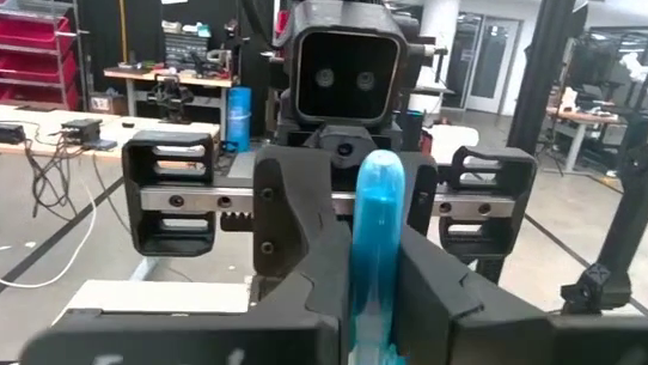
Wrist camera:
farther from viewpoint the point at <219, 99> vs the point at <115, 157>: The point at <219, 99>
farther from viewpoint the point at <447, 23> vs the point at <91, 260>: The point at <447, 23>
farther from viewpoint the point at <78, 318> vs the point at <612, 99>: The point at <612, 99>
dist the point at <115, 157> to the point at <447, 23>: 13.8 ft
